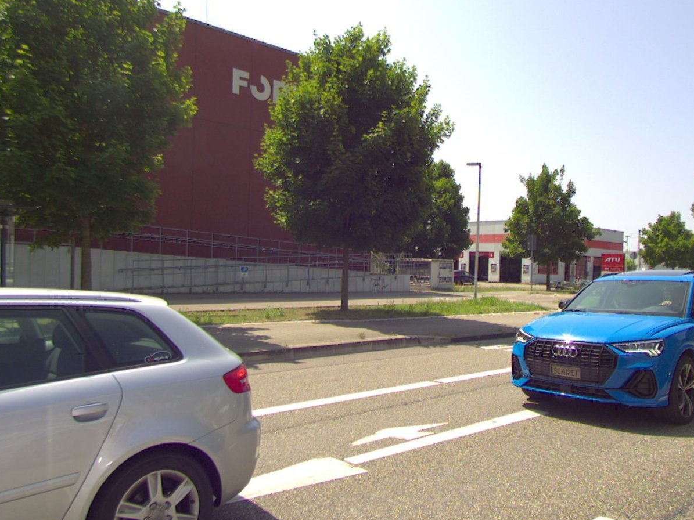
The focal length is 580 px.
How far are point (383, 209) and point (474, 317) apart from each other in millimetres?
4435

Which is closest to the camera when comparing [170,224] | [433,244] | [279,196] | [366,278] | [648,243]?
[279,196]

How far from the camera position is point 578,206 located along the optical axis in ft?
130

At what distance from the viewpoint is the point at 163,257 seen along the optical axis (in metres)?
24.1

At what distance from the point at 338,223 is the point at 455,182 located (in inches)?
1142

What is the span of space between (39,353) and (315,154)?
1315 cm

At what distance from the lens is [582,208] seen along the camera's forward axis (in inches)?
1551

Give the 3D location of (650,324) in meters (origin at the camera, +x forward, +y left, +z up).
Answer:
(6.01, -3.19, -0.65)

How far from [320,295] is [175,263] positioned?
20.7 feet

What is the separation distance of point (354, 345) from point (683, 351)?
6.69 metres

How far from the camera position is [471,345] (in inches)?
498

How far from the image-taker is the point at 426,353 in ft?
37.5

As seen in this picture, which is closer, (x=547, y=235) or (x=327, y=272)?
(x=327, y=272)

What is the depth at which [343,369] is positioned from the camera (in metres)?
9.34

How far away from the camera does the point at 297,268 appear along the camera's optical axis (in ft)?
93.7

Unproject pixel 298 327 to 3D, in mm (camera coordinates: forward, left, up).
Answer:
(13107, 1113, -1484)

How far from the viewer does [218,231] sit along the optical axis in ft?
90.6

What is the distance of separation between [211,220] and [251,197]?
96.8 inches

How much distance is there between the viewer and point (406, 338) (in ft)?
41.4

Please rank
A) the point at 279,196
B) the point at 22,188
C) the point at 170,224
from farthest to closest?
the point at 170,224 → the point at 279,196 → the point at 22,188

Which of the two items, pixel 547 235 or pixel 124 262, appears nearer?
pixel 124 262

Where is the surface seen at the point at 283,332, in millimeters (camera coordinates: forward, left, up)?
(12350, 1374, -1499)

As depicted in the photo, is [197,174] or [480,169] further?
[197,174]
